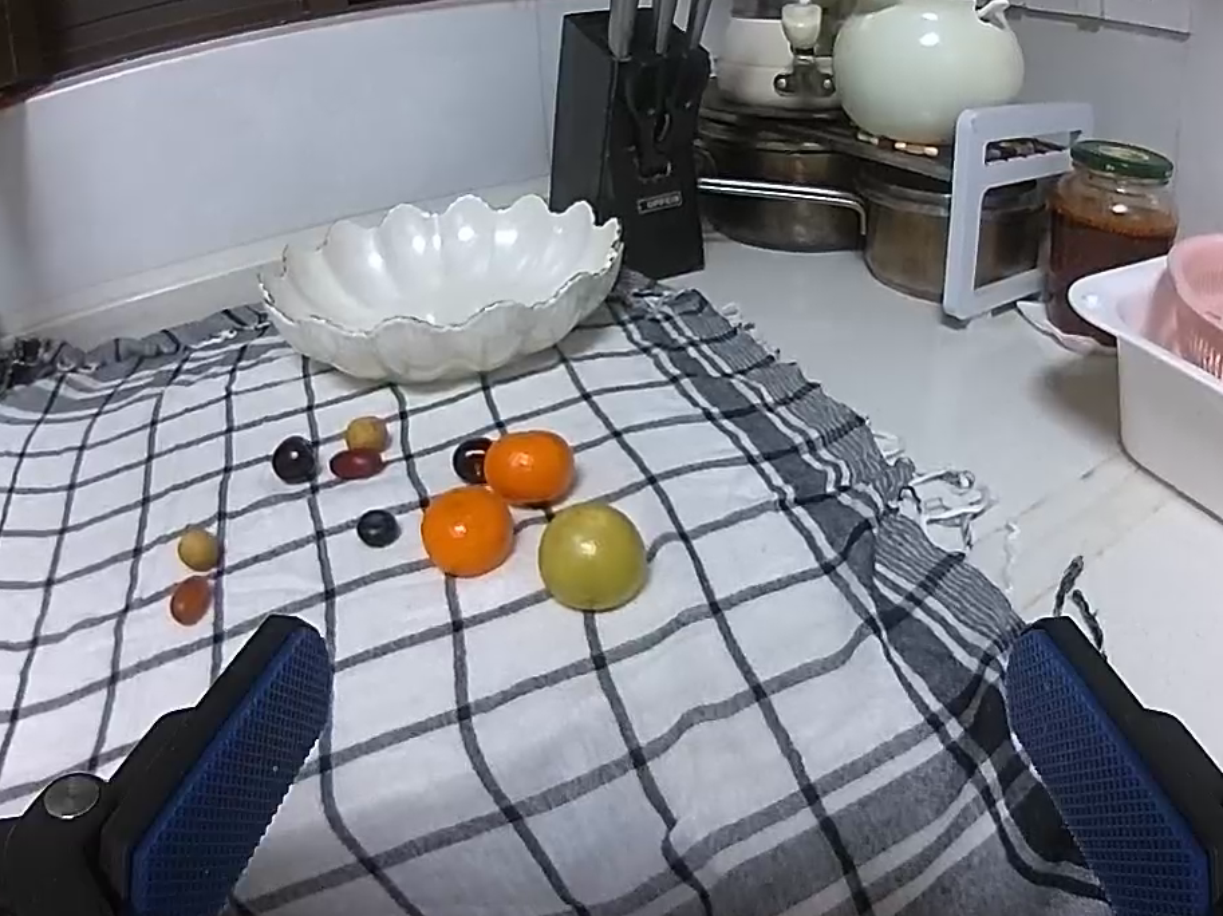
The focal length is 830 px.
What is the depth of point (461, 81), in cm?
74.7
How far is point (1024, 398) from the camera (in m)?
0.517
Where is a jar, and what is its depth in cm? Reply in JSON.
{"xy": [1113, 232], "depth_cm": 53.6}
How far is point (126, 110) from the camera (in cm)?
58.8
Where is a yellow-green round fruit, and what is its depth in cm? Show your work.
Location: (594, 556)
Edges: (537, 567), (647, 548)
Size in the image = √((647 - 537)² + (567 - 548)²) = 112 px
Physical size ≈ 5.0 cm
Depth = focal length × physical size / size in the image = 830 × 5.0 / 112 = 37.1 cm
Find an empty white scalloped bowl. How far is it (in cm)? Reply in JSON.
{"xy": [444, 285], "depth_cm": 70.0}
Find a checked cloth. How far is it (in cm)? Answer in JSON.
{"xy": [604, 741], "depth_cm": 29.7}
